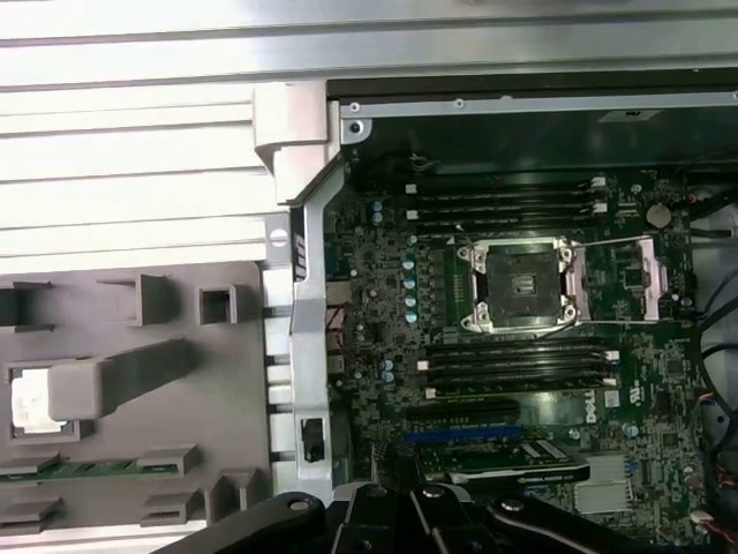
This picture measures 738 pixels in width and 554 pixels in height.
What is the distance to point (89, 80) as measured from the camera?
38.1 cm

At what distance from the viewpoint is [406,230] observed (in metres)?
0.364

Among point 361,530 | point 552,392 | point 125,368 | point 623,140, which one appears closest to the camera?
point 361,530

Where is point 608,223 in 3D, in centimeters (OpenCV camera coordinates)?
(19.6, -4.9, 37.0)

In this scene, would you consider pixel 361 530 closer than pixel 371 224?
Yes

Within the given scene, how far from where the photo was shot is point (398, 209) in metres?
0.364

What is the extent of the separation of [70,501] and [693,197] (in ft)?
1.804

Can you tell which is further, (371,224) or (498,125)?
(371,224)

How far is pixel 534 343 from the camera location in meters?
0.363

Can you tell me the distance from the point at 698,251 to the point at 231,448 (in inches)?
16.77

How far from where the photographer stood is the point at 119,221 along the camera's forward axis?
37.9 centimetres

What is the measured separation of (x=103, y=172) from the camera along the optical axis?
37.9 cm

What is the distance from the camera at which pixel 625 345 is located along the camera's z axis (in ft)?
1.204

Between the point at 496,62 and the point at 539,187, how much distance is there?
4.55 inches

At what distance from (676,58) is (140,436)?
55.0 centimetres

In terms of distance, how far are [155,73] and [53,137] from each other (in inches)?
3.97

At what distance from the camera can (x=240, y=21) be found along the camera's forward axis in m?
0.384

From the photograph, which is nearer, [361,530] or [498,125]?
[361,530]

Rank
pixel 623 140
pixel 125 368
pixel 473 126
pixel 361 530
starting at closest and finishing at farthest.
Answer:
1. pixel 361 530
2. pixel 473 126
3. pixel 125 368
4. pixel 623 140

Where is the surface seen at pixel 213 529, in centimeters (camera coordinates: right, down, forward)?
(-3.3, 5.3, 9.8)

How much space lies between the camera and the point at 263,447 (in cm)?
37.2

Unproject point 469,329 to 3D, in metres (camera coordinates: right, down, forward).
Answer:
(0.081, 0.037, 0.363)

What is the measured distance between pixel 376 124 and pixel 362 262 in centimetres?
15.5
